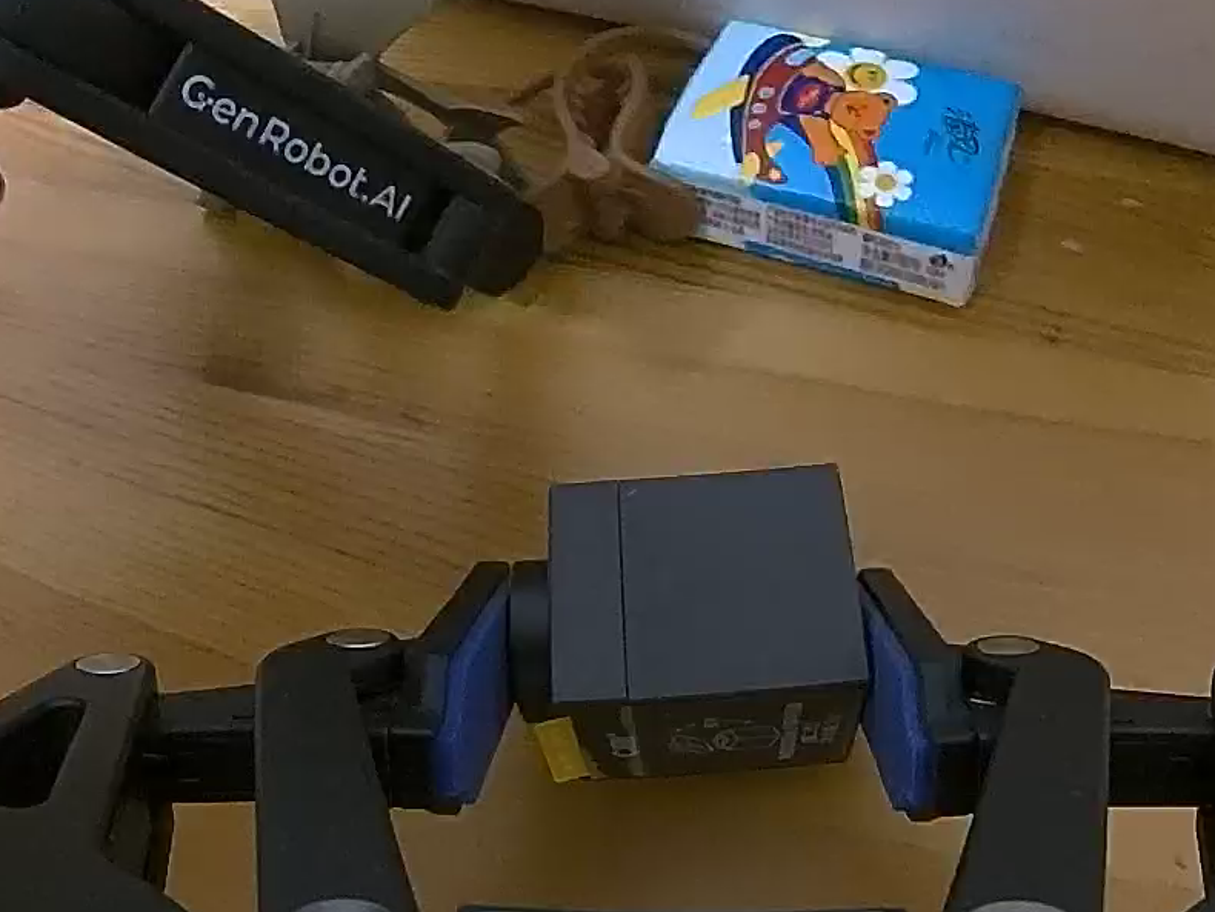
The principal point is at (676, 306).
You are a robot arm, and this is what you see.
Write the position of the small blue packet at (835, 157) relative to the camera as x, y, z, in centimetres, using the axes x right, y down, z forward. Answer: (3.0, -3.4, 22.4)
